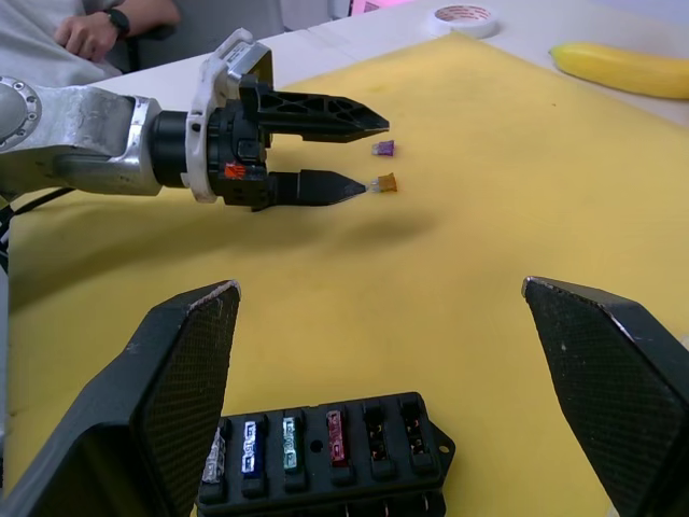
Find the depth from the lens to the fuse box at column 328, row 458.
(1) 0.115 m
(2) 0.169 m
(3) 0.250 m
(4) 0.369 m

(2)

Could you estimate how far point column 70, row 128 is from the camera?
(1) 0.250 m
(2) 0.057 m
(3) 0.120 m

(1)

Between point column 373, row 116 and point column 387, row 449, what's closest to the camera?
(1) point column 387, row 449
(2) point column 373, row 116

(1)

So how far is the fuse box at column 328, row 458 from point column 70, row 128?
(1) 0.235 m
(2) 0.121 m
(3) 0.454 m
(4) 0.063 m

(1)

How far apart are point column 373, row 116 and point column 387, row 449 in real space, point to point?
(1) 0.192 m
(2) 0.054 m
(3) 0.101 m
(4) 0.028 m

(1)

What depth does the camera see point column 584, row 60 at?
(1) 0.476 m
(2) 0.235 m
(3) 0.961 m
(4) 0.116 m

(1)

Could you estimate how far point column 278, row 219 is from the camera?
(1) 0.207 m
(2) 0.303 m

(2)

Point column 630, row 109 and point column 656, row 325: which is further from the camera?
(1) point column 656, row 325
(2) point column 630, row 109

(2)

